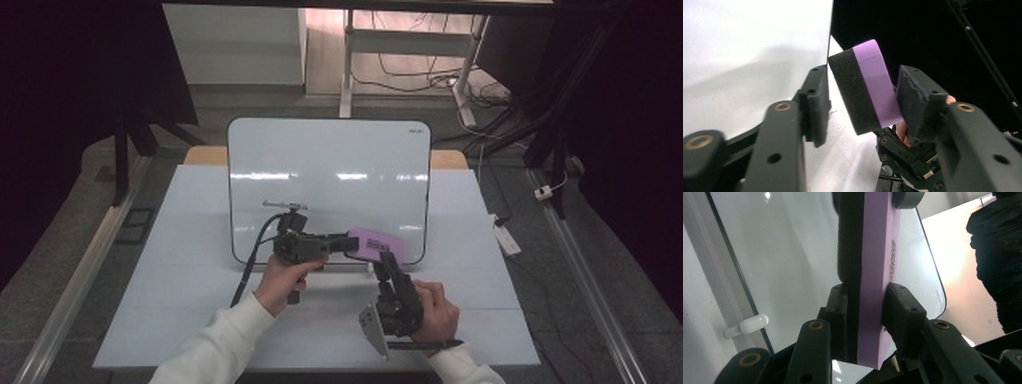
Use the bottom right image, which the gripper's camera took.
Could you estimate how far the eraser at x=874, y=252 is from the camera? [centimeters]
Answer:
It's 8.7 cm away.
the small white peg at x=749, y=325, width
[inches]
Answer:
0.5 in wide.
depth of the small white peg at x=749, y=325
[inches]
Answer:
It's about 5.8 in away.
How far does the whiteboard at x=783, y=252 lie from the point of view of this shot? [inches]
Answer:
The camera is 7.0 in from the whiteboard at x=783, y=252.
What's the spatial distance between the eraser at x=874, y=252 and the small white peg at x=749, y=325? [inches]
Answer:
approx 5.0 in
